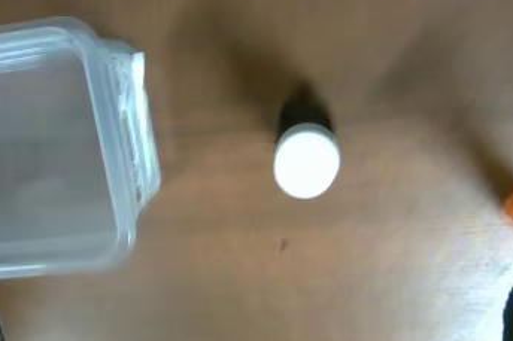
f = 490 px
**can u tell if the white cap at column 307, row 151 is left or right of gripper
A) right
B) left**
A

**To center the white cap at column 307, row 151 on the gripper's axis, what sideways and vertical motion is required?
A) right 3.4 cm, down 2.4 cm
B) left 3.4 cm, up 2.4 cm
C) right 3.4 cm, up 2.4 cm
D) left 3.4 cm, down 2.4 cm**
A

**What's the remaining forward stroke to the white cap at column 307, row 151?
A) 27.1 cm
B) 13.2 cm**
B

